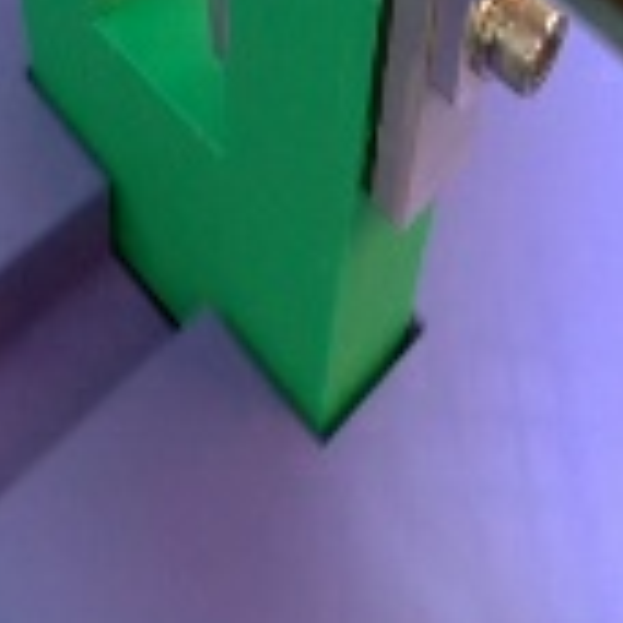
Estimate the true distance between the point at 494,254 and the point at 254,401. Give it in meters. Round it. Approx. 0.07 metres
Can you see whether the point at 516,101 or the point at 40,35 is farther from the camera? The point at 516,101
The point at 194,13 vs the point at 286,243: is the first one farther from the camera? Yes
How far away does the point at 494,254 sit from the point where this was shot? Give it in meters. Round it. Approx. 0.20 metres
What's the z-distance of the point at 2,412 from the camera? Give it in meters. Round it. Approx. 0.19 metres
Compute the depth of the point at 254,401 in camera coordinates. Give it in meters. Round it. Approx. 0.18 metres
